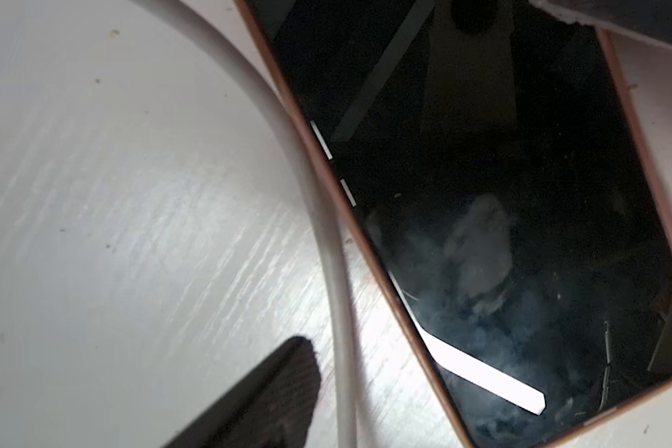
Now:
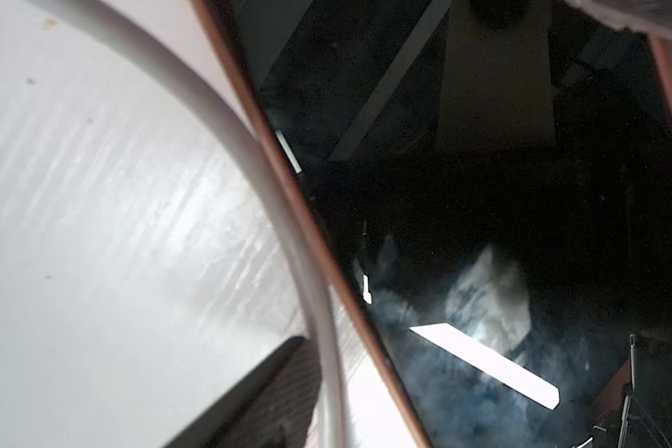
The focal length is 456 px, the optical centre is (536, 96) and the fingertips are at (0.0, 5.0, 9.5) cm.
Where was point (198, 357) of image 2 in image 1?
[235, 310]
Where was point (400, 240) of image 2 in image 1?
[404, 200]
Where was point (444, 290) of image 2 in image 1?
[443, 237]
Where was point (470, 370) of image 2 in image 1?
[465, 303]
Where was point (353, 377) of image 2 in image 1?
[367, 322]
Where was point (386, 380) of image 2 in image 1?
[397, 314]
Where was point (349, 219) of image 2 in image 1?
[362, 181]
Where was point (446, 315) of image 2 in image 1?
[445, 258]
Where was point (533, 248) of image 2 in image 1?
[512, 200]
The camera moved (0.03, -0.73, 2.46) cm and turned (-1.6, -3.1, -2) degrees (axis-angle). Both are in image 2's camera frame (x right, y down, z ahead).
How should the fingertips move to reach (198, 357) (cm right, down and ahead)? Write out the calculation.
Match in image 1: (235, 310)
Lens distortion: small
With the camera's turn undone = (235, 310) rotated by (1.6, 3.1, 2) degrees = (266, 278)
Disparity in y = 278 - 357 = -79 px
Pixels from centre = 278 - 96 = 182 px
Depth = (focal length * move down - pixels from centre * move ahead) / disparity = (456 * (-0.73) - 182 * 2.46) / (-79) = (-332.88 - 447.72) / (-79) = -780.6 / (-79) = 9.9 cm
Right of the camera: about -7.4 cm
Down from the camera: about 5.3 cm
Offset = (right, down, depth) - fingertips = (-7.4, 5.3, 9.9) - (0.0, 5.0, 9.5) = (-7.4, 0.3, 0.4) cm
Between the fingers? no
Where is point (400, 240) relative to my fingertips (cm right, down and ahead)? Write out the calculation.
Match in image 1: (404, 200)
Lens distortion: small
With the camera's turn undone = (404, 200) rotated by (1.6, 3.1, 2) degrees = (428, 181)
Disparity in y = 181 - 240 = -59 px
Pixels from centre = 181 - 96 = 85 px
Depth = (focal length * move down - pixels from centre * move ahead) / disparity = (456 * (-0.73) - 85 * 2.46) / (-59) = (-332.88 - 209.1) / (-59) = -541.98 / (-59) = 9.2 cm
Right of the camera: about -2.7 cm
Down from the camera: about 2.7 cm
Offset = (right, down, depth) - fingertips = (-2.7, 2.7, 9.2) - (0.0, 5.0, 9.5) = (-2.7, -2.3, -0.3) cm
Between the fingers? no
